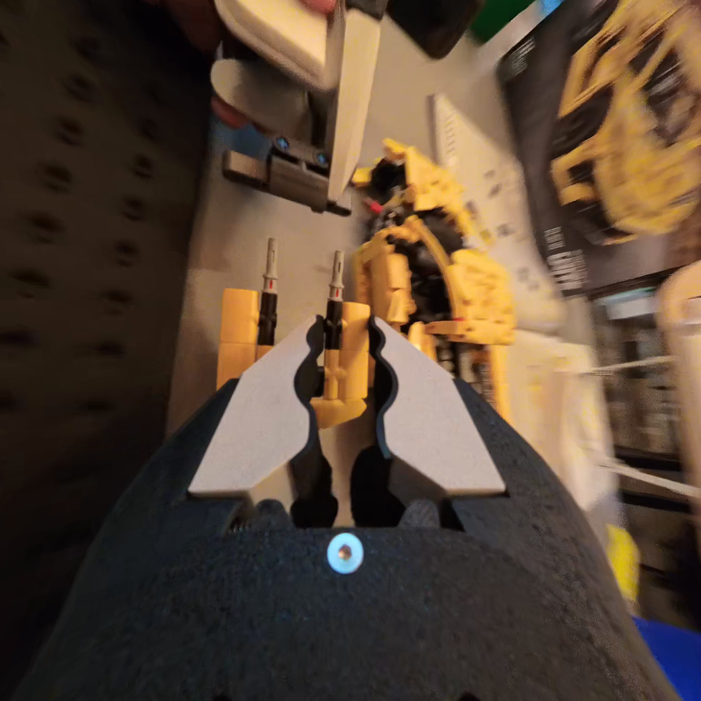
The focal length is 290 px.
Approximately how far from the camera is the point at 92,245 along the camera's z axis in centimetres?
11.4

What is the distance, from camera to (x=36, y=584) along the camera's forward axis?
9.2cm

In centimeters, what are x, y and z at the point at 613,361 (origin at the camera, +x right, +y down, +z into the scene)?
(262.6, 10.8, 293.6)

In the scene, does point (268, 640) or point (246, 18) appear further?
point (246, 18)

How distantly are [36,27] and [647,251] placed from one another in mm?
539

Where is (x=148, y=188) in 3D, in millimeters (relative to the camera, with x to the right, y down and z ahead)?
(-90, -72, 131)

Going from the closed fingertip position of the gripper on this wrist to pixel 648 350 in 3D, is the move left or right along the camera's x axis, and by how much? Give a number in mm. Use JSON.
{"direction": "right", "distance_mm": 3051}

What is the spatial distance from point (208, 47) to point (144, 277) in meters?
0.12

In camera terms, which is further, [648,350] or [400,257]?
[648,350]

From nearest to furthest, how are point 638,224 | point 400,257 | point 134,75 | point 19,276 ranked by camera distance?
point 19,276
point 134,75
point 400,257
point 638,224

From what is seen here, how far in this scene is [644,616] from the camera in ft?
7.05

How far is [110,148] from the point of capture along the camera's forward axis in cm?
12.3

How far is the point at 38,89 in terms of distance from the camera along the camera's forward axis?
11.0 centimetres

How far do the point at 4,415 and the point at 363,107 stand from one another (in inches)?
6.62

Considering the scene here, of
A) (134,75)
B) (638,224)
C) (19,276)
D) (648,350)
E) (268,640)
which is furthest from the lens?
(648,350)

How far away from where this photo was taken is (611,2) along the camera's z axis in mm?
356

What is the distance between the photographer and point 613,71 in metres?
0.36

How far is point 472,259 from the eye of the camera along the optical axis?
0.642ft

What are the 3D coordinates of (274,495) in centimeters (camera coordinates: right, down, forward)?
(-1.7, 3.2, 6.6)

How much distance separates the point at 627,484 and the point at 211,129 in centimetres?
309.7

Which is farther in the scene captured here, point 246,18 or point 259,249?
point 259,249

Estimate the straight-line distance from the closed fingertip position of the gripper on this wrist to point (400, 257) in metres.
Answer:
0.07

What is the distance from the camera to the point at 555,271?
0.43 metres

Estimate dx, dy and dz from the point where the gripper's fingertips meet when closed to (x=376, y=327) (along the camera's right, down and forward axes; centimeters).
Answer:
(1.2, 0.5, -3.0)

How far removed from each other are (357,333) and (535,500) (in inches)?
3.99

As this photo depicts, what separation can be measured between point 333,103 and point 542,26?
529 mm

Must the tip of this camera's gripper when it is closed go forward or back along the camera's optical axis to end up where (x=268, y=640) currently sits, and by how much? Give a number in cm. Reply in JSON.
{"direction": "back", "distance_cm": 11.2}
